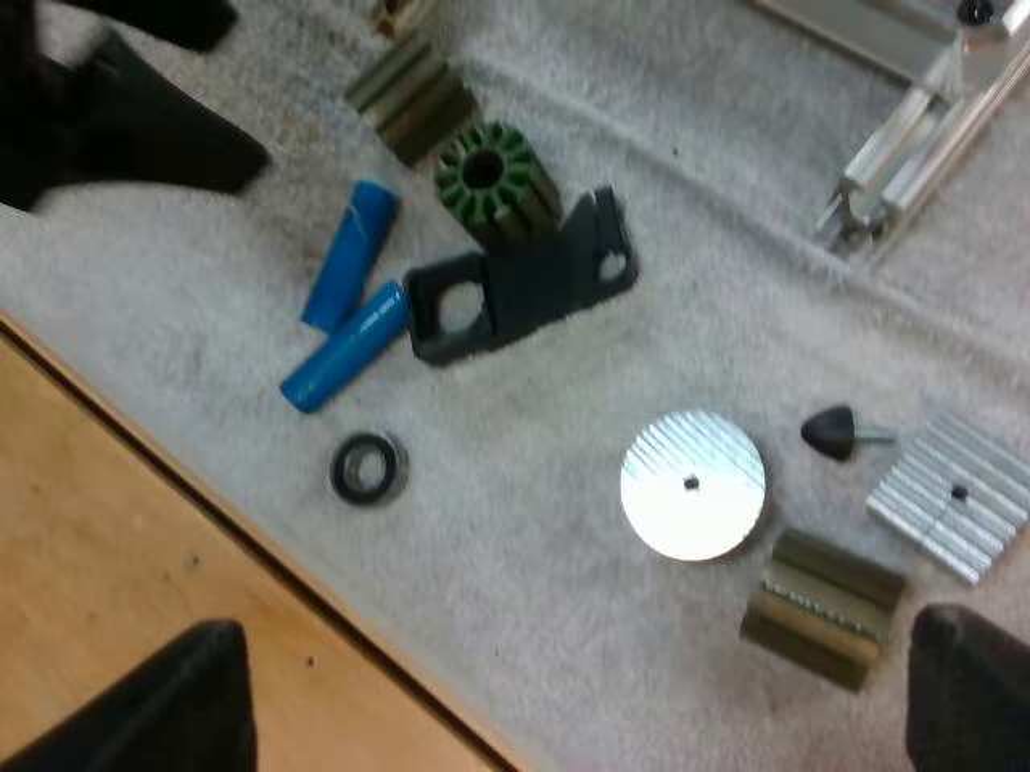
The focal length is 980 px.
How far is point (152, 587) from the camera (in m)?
0.420
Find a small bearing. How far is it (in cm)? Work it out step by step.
Pixel: (370, 462)
Endpoints: (330, 469), (406, 469)
Apparent size = 406 - 330 = 76 px
True size ≈ 3.1 cm
Depth = focal length × true size / apparent size = 980 × 3.1 / 76 = 40.0 cm
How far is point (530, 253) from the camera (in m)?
0.383
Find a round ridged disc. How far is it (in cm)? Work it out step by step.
Pixel: (494, 185)
Endpoints: (460, 133), (526, 240)
Apparent size = √((526 - 460)² + (240 - 133)²) = 126 px
True size ≈ 4.7 cm
Depth = focal length × true size / apparent size = 980 × 4.7 / 126 = 36.6 cm
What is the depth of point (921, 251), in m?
0.353
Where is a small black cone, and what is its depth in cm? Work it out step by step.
Pixel: (828, 430)
Endpoints: (802, 433), (855, 433)
Apparent size = 855 - 802 = 53 px
True size ≈ 1.8 cm
Depth = focal length × true size / apparent size = 980 × 1.8 / 53 = 33.3 cm
